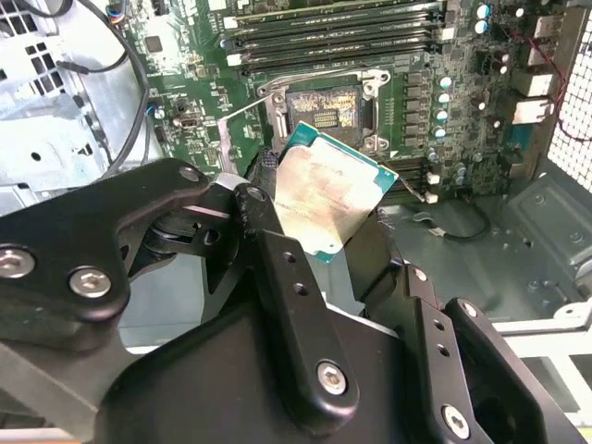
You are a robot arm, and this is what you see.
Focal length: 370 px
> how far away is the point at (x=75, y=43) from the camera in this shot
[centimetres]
28.1 cm
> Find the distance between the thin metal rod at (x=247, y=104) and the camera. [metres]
0.294 m
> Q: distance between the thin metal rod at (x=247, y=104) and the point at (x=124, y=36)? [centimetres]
10.0 cm
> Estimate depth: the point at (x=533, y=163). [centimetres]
29.0 cm
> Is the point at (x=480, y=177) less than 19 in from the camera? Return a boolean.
true
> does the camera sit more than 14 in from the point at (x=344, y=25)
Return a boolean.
false
